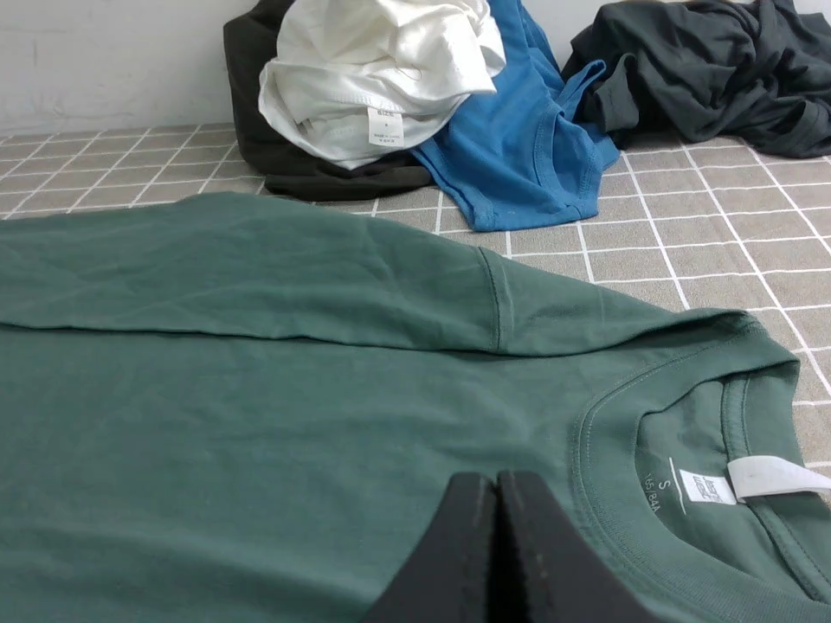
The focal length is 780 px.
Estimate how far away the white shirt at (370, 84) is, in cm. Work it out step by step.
Actual size ≈ 17.7 cm
Edges: (260, 84), (492, 84)
Size in the image = 492 - 260 = 232 px
Distance = focal length * actual size / size in the image = 780 * 17.7 / 232 = 59.5 cm
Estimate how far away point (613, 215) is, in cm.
54.1
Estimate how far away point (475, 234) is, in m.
0.529
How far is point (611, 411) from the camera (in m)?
0.353
